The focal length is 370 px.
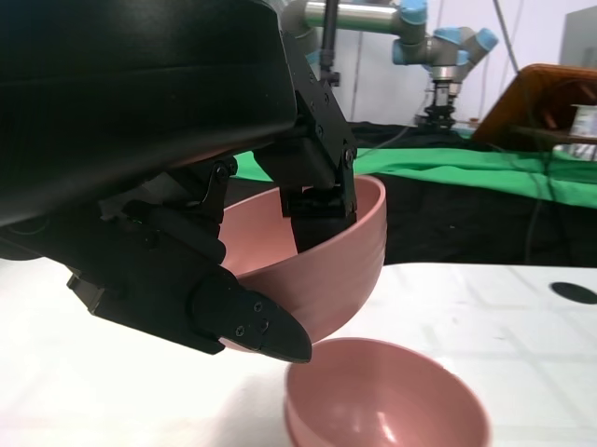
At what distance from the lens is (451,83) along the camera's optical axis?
1.103m

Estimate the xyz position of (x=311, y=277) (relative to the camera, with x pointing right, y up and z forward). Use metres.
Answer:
(0.003, -0.020, 0.135)

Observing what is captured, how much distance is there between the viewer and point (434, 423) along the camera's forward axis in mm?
233

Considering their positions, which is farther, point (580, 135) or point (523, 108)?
point (523, 108)

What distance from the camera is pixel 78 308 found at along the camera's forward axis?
0.411 metres

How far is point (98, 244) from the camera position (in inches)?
3.09

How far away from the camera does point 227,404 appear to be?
0.295 meters

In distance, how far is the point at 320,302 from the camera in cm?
14.4

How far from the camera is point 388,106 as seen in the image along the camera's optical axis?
1.706 meters

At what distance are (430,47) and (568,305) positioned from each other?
2.794ft

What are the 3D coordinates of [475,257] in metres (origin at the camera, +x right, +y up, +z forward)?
(0.360, -0.071, 0.772)

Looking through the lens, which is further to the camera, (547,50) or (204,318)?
(547,50)

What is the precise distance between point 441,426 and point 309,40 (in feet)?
4.139

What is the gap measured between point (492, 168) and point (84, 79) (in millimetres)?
872

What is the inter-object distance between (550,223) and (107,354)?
81.0cm

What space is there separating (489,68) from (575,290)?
1.187m

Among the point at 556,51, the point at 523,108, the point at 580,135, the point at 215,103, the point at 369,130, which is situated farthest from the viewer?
the point at 556,51

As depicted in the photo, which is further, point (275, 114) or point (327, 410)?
point (327, 410)

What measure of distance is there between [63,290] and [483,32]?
1.331 m

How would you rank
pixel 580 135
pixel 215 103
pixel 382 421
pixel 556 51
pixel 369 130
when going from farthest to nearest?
pixel 556 51, pixel 369 130, pixel 580 135, pixel 382 421, pixel 215 103

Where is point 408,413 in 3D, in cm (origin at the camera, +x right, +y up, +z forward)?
(7.1, -12.9, 24.8)

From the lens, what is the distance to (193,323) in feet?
0.324

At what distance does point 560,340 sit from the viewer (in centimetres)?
39.4
